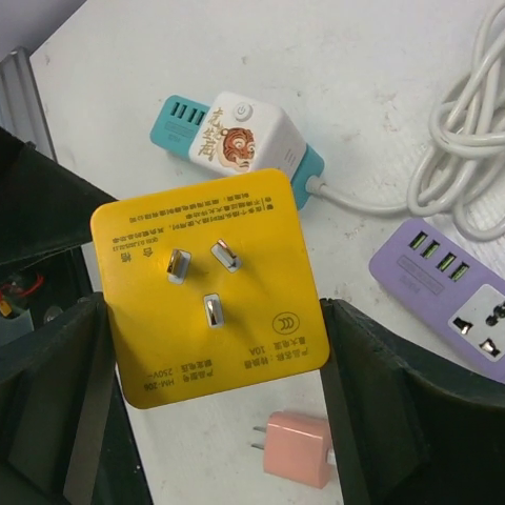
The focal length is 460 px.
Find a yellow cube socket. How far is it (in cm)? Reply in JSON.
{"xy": [216, 318], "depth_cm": 12.4}
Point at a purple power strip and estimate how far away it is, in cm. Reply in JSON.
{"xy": [501, 331], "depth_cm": 26.2}
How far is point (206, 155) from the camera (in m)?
0.310
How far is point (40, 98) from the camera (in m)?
0.568
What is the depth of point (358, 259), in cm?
34.1
